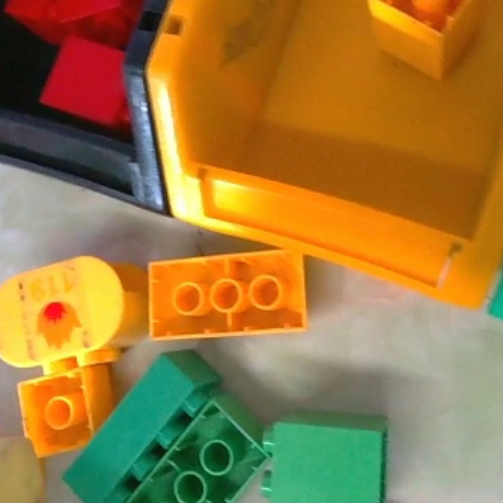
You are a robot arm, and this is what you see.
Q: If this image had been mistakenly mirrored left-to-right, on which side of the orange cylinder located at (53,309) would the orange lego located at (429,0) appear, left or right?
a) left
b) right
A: a
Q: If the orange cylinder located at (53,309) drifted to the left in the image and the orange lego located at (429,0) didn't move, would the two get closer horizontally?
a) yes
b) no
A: b
